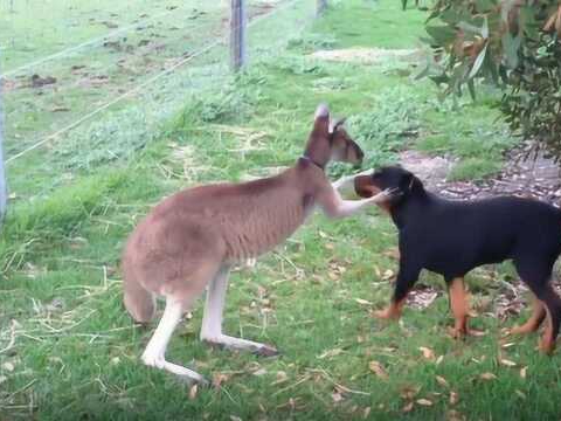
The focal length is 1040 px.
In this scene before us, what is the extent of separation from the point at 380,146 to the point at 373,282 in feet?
7.64

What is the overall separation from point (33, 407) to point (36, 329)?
697 millimetres

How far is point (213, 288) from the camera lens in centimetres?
454

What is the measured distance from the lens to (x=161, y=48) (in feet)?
36.2

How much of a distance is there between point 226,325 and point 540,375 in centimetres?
145

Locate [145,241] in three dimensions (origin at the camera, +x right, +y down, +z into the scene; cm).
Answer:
(-56, 13, 432)

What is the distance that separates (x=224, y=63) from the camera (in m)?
10.3

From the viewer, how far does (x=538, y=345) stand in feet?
14.6

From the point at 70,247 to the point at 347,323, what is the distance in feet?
5.72

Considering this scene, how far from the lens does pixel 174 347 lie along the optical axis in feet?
15.1

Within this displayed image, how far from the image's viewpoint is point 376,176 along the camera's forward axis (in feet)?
15.4

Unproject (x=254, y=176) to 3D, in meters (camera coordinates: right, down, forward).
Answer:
(-0.17, -0.23, 6.92)

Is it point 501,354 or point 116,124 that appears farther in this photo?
point 116,124

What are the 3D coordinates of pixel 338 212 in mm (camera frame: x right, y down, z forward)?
(261, 8, 4684)

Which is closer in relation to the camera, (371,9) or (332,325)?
(332,325)

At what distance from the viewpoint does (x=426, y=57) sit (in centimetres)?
400

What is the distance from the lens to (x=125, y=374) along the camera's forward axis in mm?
4291

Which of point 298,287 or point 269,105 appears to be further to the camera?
point 269,105

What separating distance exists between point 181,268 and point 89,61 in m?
6.68

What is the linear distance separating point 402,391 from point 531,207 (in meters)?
0.96

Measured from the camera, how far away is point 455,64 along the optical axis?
3737 millimetres

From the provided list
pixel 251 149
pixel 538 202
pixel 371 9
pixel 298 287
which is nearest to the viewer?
pixel 538 202

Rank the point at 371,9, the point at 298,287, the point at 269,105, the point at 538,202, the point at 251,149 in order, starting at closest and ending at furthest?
the point at 538,202
the point at 298,287
the point at 251,149
the point at 269,105
the point at 371,9
